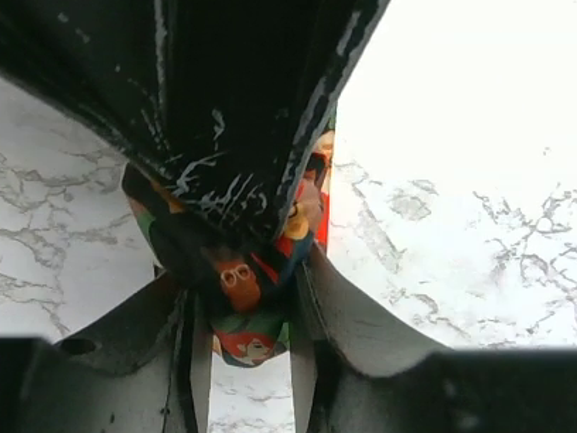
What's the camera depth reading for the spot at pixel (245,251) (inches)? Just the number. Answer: 4.5
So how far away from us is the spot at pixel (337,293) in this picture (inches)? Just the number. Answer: 3.9
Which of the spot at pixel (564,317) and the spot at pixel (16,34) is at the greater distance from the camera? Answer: spot at pixel (564,317)
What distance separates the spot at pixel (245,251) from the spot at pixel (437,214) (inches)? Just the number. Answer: 2.7
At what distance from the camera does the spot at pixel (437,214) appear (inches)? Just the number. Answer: 6.3
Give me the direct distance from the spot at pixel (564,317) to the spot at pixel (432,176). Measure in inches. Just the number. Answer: 2.6
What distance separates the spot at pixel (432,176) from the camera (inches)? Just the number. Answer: 6.1
